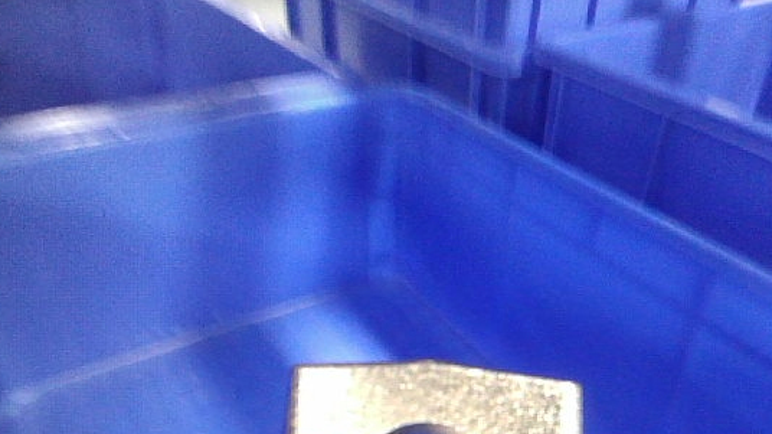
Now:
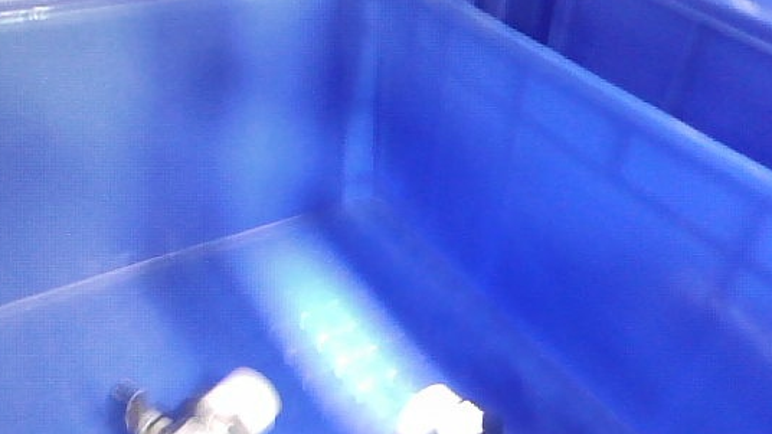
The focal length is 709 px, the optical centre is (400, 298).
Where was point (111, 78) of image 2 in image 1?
[172, 180]
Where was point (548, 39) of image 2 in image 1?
[543, 136]
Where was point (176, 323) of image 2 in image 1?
[220, 387]
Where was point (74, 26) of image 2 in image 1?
[143, 140]
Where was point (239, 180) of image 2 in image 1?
[276, 262]
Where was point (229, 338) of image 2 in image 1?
[266, 399]
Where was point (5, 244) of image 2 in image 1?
[78, 319]
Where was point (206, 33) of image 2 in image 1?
[250, 142]
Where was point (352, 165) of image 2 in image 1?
[374, 247]
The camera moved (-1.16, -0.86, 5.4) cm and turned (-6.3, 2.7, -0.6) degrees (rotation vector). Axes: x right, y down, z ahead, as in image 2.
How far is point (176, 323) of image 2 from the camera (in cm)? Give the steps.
In image 1: (220, 387)
Lens distortion: small
Corrected for the turn = (220, 387) rotated by (6.3, -2.7, 0.6) degrees = (185, 307)
Shift in y = 307 - 323 = -16 px
Pixels from centre = 307 - 298 = 9 px
Depth = (focal length * move down - pixels from centre * move ahead) / shift = (709 * (-0.86) - 9 * 5.4) / (-16) = (-609.74 - 48.6) / (-16) = -658.34 / (-16) = 41.1 cm
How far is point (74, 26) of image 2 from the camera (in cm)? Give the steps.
In image 1: (143, 140)
Lens distortion: small
Corrected for the turn = (143, 140) rotated by (6.3, -2.7, 0.6) degrees = (98, 49)
Shift in x = 98 - 74 = 24 px
Pixels from centre = 98 - 400 = -302 px
Depth = (focal length * move right - pixels from centre * move ahead) / shift = (709 * (-1.16) - (-302) * 5.4) / 24 = (-822.44 - (-1630.8)) / 24 = 808.36 / 24 = 33.7 cm
